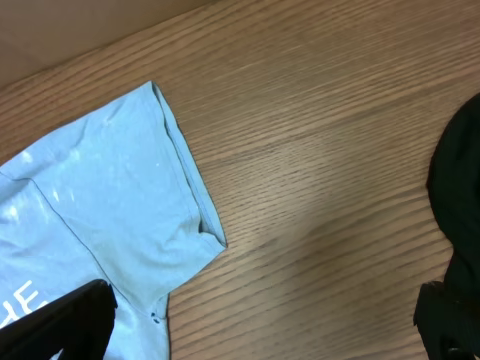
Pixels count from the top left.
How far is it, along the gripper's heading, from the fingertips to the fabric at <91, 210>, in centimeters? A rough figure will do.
Still 21 cm.

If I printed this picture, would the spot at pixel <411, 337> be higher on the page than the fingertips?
No.

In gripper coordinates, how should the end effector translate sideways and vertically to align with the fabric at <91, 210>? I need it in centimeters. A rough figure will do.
It's 18 cm left and 9 cm down in the gripper's frame.

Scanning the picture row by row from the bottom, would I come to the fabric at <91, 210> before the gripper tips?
No.

